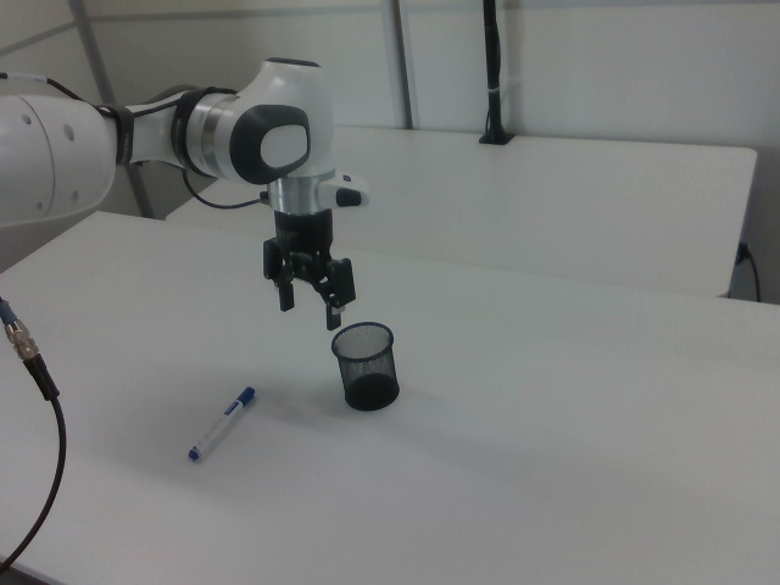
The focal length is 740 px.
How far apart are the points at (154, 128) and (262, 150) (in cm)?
13.4
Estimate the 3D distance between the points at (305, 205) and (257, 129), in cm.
13.8
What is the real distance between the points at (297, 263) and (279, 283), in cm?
5.6
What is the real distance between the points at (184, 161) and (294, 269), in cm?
21.3
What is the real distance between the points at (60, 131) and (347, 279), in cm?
42.0
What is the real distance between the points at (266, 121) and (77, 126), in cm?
22.0
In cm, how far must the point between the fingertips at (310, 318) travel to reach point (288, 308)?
4.3
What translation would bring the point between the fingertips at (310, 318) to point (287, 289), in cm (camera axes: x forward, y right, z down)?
1.1, -3.4, -4.1
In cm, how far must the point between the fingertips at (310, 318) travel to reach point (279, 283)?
6.5
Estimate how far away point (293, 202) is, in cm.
91.1
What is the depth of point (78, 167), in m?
0.635
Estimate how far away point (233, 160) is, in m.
0.805
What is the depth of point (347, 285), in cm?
96.0
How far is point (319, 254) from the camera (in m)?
0.955
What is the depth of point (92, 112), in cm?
66.1
